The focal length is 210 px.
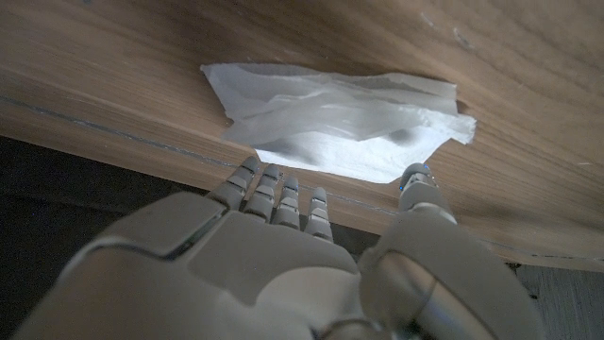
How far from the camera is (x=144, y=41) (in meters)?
0.120

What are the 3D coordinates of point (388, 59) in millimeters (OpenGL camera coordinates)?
(40, 53, -103)

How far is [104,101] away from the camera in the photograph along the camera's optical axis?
194 mm

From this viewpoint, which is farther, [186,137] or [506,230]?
[506,230]

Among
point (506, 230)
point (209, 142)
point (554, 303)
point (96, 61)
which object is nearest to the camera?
point (96, 61)

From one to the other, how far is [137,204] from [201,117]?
17.24 inches

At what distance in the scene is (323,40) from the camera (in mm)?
99

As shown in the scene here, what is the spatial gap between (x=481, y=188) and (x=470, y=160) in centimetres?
7.0

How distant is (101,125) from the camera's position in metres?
0.247

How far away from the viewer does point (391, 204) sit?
334 millimetres

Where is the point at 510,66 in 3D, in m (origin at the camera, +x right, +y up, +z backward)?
(0.092, 0.046, -0.094)

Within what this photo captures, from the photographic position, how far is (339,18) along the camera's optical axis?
8.9cm

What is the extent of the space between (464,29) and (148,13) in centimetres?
14.5

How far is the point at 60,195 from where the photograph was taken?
0.441m

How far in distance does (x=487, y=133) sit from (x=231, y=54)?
16.6 cm

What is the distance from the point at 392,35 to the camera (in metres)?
0.092

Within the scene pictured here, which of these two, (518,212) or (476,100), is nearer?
(476,100)

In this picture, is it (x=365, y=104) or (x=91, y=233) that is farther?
(x=91, y=233)

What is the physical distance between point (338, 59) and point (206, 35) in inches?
2.75

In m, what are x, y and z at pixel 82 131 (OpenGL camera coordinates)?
(-0.299, 0.056, -0.280)

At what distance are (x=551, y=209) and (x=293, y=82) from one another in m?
0.313

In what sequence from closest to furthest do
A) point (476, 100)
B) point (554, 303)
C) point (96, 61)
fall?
point (476, 100)
point (96, 61)
point (554, 303)

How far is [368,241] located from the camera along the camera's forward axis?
638 mm
